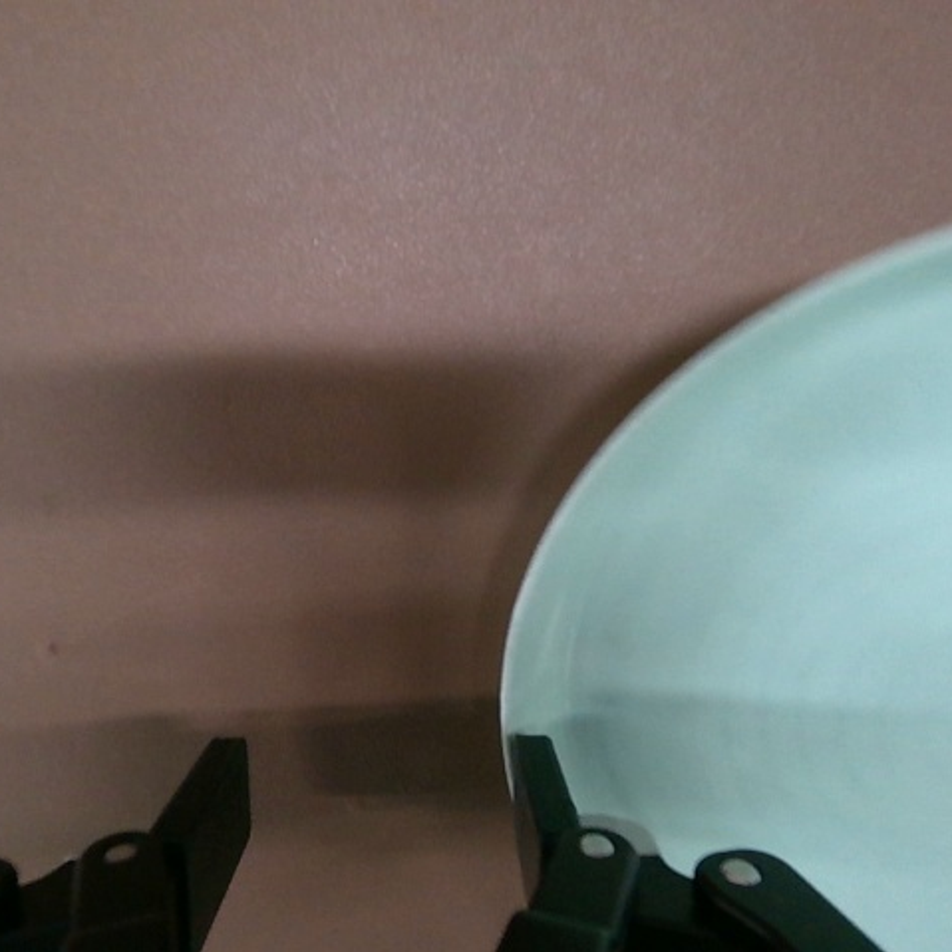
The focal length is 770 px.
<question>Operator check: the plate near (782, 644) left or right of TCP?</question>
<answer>Right for the plate near (782, 644).</answer>
